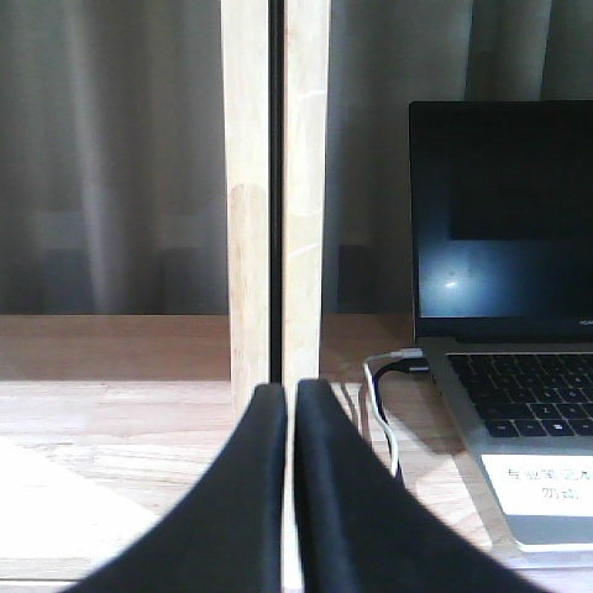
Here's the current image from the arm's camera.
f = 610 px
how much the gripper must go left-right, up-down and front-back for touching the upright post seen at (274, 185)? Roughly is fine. Left: 0 inches; up: 0 inches; forward: 6 inches.
